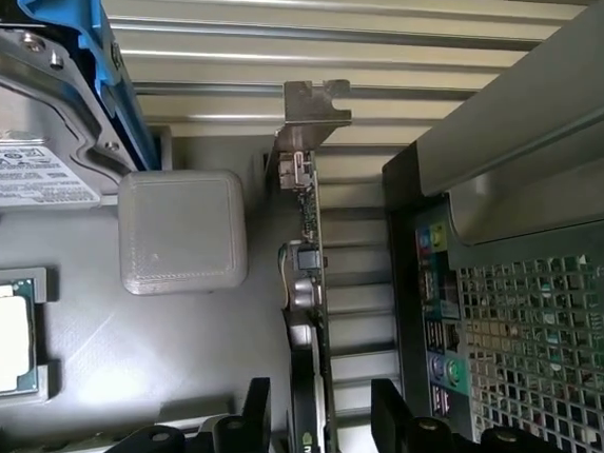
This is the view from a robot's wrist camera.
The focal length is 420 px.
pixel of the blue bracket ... [89, 20]
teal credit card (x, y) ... No teal credit card in view.
